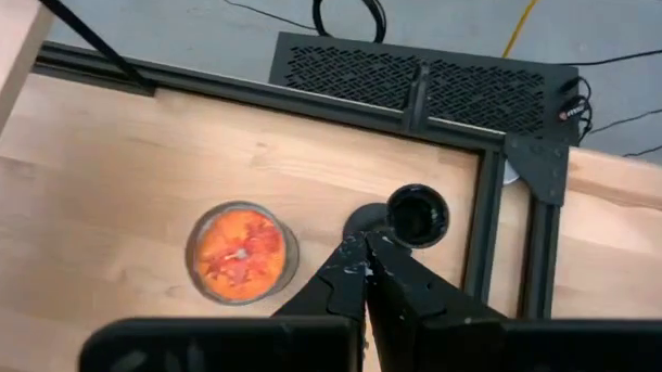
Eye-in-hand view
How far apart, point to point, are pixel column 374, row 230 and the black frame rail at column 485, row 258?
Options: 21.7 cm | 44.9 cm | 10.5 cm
10.5 cm
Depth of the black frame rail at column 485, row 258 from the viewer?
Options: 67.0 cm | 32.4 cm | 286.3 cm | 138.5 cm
32.4 cm
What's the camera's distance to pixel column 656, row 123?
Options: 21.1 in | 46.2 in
46.2 in
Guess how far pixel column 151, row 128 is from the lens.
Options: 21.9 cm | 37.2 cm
37.2 cm
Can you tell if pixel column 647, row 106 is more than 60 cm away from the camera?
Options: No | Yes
Yes
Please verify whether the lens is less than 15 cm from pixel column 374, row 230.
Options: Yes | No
No
